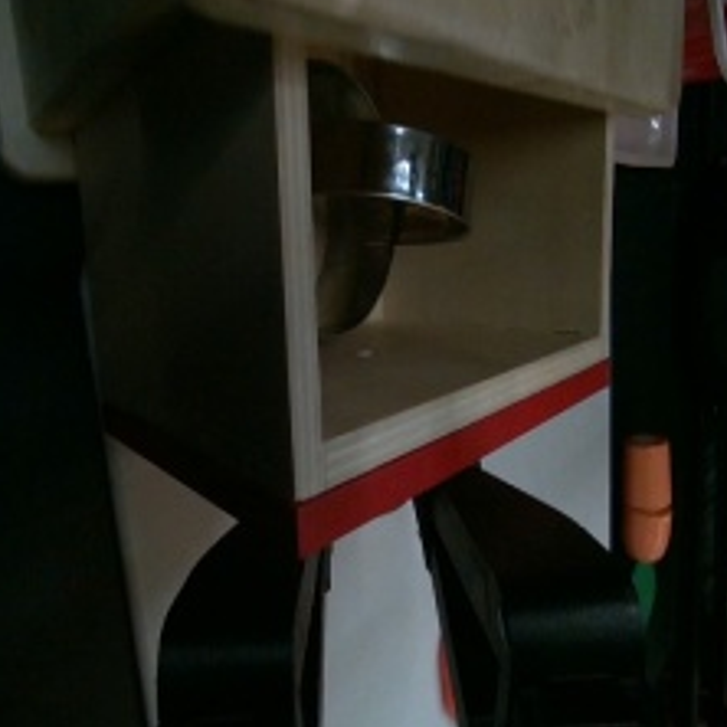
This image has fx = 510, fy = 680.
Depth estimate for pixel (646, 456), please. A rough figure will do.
40 cm.
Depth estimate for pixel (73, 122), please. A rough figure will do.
12 cm.
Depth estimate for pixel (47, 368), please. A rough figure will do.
14 cm.
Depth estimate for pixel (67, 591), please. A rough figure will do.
14 cm.
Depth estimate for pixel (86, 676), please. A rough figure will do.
15 cm.
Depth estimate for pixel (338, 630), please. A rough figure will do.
21 cm.
